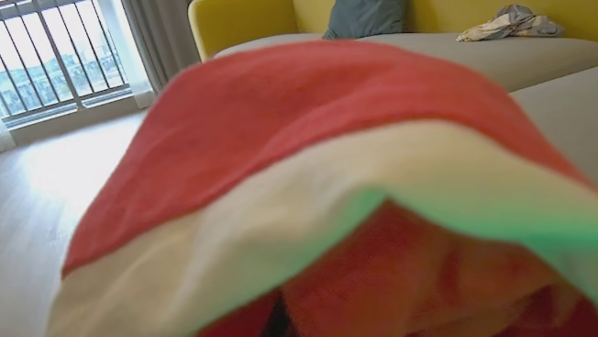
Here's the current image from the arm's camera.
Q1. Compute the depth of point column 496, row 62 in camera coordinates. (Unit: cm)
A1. I'd estimate 90.1 cm.

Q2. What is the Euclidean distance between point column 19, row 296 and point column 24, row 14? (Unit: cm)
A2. Best guess: 273.3 cm.

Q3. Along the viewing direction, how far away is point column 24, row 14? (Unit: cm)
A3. Estimated at 328.5 cm.

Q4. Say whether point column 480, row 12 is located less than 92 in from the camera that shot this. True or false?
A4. true

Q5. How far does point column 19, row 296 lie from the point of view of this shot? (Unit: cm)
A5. 124.3 cm from the camera.

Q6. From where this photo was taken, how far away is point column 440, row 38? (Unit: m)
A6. Around 1.250 m.

